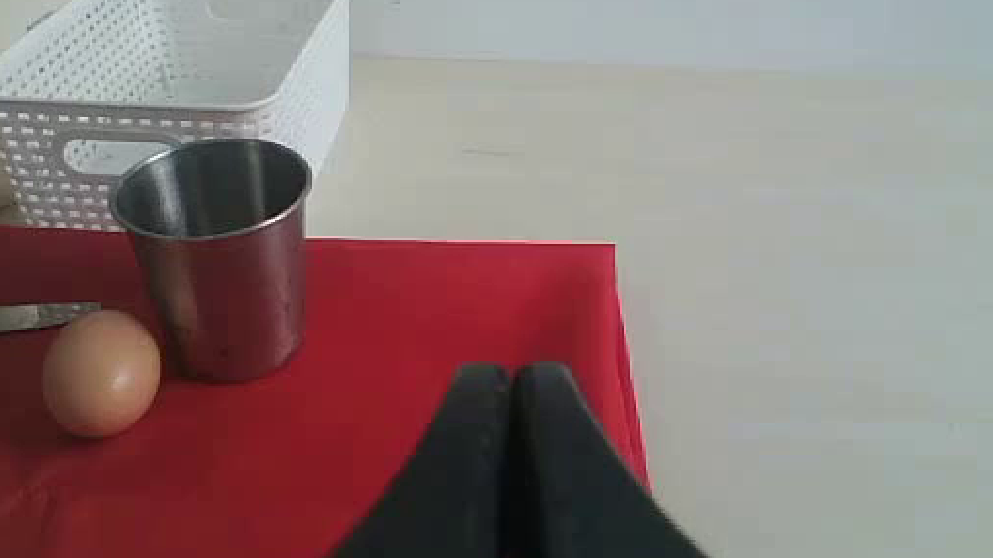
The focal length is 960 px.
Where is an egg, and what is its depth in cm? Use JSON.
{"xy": [104, 369], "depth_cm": 36.0}
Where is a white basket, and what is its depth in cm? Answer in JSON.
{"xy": [182, 49], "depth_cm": 64.3}
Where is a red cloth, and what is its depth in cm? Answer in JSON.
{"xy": [47, 551], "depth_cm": 32.8}
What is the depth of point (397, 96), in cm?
64.7
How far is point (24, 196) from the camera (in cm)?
46.9
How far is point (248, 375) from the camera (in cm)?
40.1
